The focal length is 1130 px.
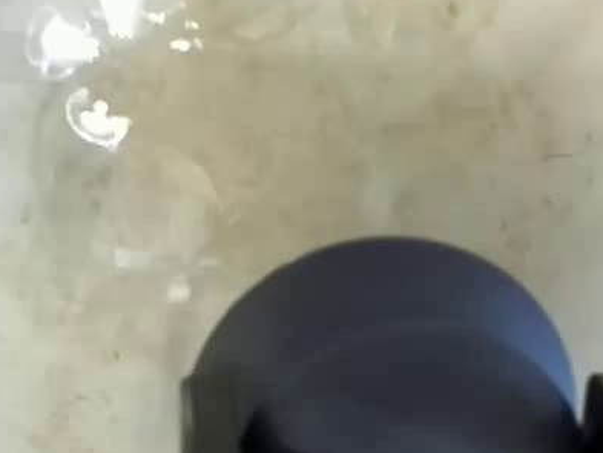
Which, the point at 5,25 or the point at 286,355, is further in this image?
the point at 5,25

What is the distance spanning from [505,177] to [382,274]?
116mm

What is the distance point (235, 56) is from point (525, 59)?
2.74 inches

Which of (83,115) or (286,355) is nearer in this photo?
(286,355)

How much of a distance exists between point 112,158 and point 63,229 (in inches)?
0.84

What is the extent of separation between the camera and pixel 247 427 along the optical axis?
16.1cm

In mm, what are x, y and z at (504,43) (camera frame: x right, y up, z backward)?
(48, 43, -280)

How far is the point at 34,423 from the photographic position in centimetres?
28.0

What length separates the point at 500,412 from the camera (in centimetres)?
16.3

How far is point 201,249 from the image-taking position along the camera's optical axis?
11.00 inches

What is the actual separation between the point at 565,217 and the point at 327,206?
2.35 inches

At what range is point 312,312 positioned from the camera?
0.173 m

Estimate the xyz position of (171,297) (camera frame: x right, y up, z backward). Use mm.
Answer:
(-33, -18, -280)

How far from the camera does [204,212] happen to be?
27.8cm

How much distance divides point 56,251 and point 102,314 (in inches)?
0.77

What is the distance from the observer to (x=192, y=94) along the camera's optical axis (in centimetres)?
27.4

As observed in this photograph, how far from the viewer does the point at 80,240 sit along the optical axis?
27.6 centimetres

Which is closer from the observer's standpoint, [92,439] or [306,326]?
[306,326]

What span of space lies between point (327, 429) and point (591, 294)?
0.149 meters

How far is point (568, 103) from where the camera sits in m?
0.283

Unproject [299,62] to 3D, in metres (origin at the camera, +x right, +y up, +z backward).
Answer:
(-0.001, 0.039, -0.276)
